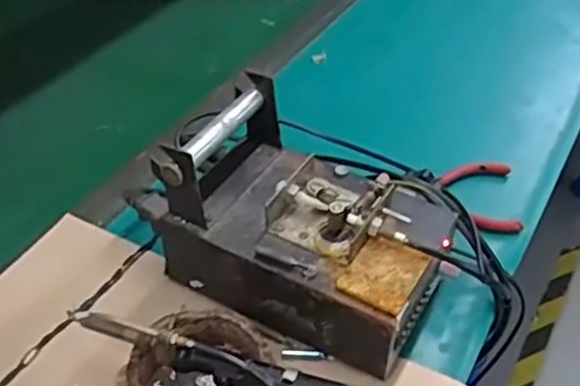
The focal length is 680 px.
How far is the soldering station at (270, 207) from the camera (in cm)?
49.0
